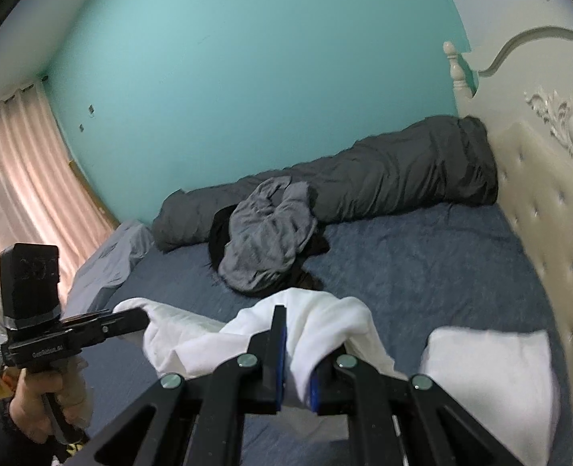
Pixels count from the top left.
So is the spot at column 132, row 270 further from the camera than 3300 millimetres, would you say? no
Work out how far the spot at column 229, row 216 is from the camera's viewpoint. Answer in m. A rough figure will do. The spot at column 229, row 216 sits about 1.07 metres away.
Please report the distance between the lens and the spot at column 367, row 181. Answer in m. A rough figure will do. Depth: 0.81 metres.
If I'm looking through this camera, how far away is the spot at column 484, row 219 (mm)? Around 564 millimetres.
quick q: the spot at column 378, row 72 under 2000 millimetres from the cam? yes
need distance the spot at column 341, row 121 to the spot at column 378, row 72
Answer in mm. Around 277 millimetres, point to point.
